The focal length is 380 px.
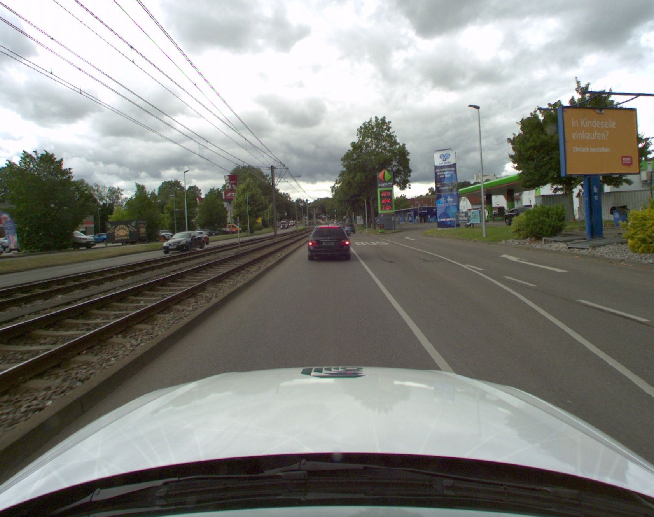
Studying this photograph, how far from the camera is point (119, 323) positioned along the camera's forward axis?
553cm

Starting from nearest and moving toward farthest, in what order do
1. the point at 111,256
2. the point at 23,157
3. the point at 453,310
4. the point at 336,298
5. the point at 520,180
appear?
1. the point at 453,310
2. the point at 336,298
3. the point at 520,180
4. the point at 111,256
5. the point at 23,157

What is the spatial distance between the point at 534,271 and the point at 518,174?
59.7ft

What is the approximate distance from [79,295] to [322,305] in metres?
5.83

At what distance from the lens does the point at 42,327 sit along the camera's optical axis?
6015 mm

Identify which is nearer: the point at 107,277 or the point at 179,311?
the point at 179,311

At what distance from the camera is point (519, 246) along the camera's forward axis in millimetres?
17360

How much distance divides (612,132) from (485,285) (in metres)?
10.9

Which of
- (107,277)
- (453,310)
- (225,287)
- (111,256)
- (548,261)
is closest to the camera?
(453,310)

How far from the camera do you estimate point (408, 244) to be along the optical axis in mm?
25547

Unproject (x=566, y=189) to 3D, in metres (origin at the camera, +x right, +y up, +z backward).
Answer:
(16.55, 4.73, -25.74)

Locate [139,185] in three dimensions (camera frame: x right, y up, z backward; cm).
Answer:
(-2296, 888, -4561)

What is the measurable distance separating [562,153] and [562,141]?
0.44 metres

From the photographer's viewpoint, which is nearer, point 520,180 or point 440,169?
point 520,180

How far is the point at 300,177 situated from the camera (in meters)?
36.5

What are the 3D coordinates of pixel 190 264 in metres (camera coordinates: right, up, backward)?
(-5.36, -0.21, -14.93)

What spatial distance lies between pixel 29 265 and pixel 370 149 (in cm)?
4084

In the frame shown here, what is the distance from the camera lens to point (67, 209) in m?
29.6

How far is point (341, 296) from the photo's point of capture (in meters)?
8.13

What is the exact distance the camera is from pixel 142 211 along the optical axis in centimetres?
4537

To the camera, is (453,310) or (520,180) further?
(520,180)

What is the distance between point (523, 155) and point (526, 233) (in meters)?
7.35

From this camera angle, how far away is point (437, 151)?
3497 cm
